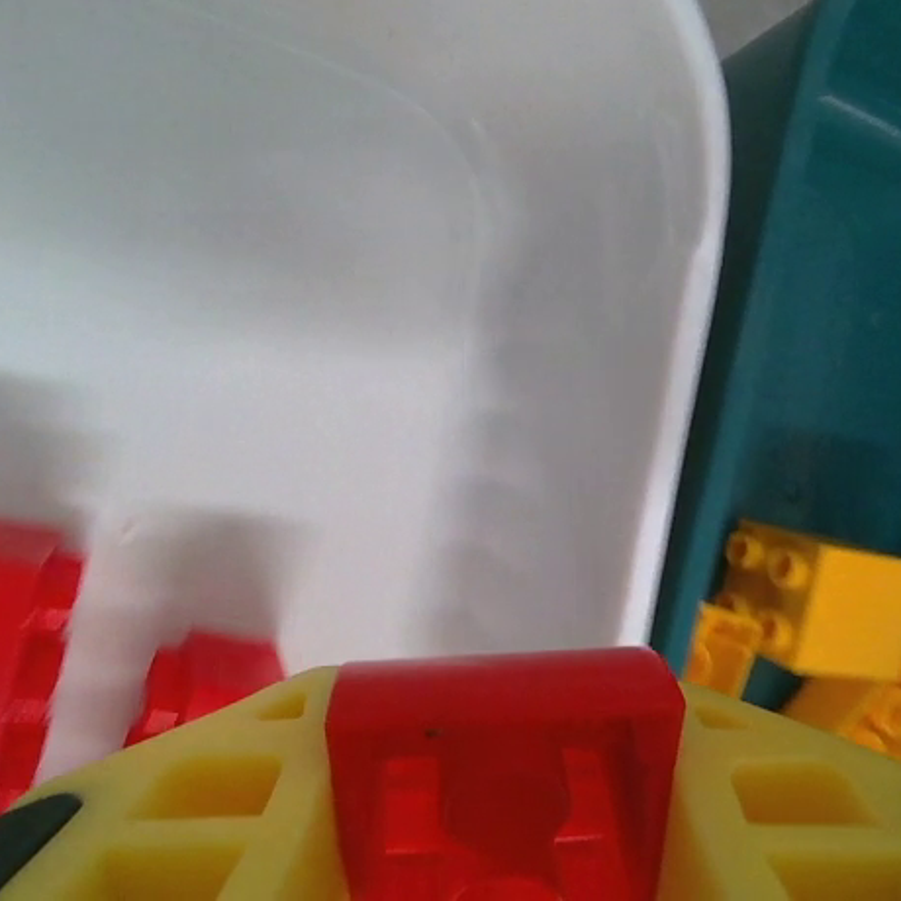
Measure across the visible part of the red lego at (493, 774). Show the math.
Physical span ≈ 3.0 cm
Opposite edges: (331, 774), (672, 774)
Apparent span = 672 − 331 = 341 px
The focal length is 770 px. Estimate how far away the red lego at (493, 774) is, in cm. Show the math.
Depth = focal length × physical span / apparent span = 770 × 3.0 / 341 = 6.8 cm
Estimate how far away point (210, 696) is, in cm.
14.0
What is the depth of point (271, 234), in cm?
16.0
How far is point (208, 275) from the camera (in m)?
0.16
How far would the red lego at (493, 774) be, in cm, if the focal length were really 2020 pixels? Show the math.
Depth = focal length × physical span / apparent span = 2020 × 3.0 / 341 = 17.8 cm
